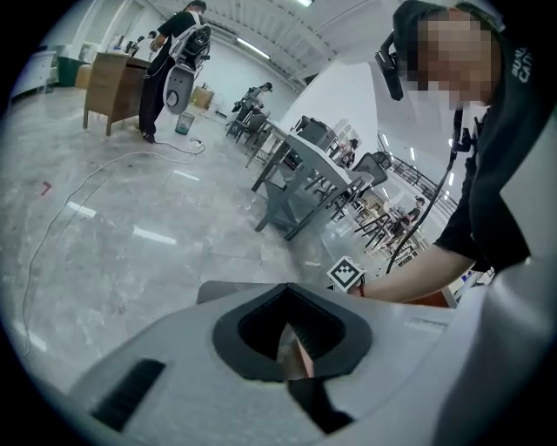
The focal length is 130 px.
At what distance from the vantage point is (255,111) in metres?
2.632

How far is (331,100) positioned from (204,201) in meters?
3.548

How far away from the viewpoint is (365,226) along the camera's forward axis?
6.608 ft

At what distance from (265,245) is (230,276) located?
401 mm

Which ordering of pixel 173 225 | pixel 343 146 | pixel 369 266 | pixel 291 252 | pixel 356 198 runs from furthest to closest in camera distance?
pixel 343 146, pixel 356 198, pixel 369 266, pixel 291 252, pixel 173 225

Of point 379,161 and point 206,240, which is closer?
point 206,240

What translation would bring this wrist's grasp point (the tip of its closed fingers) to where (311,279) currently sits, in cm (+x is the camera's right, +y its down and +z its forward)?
(22.0, 42.7, 87.4)

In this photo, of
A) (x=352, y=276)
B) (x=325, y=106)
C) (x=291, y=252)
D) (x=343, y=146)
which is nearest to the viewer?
(x=352, y=276)

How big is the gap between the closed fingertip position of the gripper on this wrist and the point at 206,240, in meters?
0.788

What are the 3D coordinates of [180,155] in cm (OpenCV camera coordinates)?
(-106.0, -66.4, 108.2)

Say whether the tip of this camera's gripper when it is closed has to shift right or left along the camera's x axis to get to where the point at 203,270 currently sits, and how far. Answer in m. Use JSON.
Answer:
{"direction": "left", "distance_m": 0.425}

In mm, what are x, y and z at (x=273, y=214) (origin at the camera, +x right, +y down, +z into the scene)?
(-68, -35, 999)

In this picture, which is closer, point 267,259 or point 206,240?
point 206,240

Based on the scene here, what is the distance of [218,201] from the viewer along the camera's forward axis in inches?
40.32

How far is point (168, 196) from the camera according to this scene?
729 millimetres

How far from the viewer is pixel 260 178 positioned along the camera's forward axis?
1.428m

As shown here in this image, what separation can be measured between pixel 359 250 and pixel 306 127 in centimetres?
231.7

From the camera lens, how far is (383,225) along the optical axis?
178.6 centimetres

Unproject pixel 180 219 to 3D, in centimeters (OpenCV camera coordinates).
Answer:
(-63.6, 0.4, 69.8)

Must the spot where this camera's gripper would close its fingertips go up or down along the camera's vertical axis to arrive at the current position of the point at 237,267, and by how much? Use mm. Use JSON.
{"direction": "down", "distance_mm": 242}

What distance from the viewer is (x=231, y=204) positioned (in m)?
1.111

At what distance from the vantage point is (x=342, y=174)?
2.853ft

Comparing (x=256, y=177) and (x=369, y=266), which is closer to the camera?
(x=369, y=266)

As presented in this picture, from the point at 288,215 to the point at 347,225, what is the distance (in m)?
1.364

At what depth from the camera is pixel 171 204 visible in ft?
2.334

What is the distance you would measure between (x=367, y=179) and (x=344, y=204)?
0.467 m

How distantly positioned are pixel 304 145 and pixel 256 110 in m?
2.862
